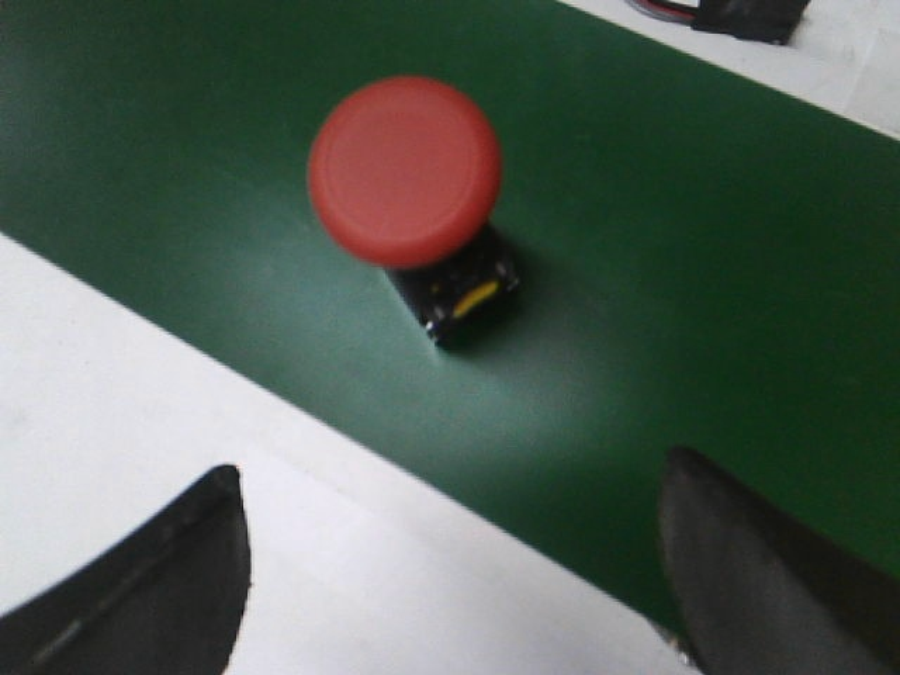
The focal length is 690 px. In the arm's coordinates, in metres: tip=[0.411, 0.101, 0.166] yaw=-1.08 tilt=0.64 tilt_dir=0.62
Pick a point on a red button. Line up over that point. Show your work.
Red button: at (404, 161)
Where the gripper would land: (489, 512)
Error right in the image ≈ -0.009 m
Error up in the image ≈ 0.065 m
Image right, in the arm's axes = (cos(yaw), sin(yaw)) = (cos(-1.08), sin(-1.08)) = (0.471, -0.882)
Image up, in the arm's axes = (-sin(yaw), cos(yaw)) = (0.882, 0.471)
Move = error right × image right + error up × image up = -0.009 × (0.471, -0.882) + 0.065 × (0.882, 0.471) = (0.053, 0.039) m
New position = tip + move = (0.411, 0.101) + (0.053, 0.039) = (0.464, 0.140) m
Length of the move = √(0.053² + 0.039²) = 0.066 m
Lined up to begin with (within 0.02 m)? 0.066 ≥ 0.02, so no
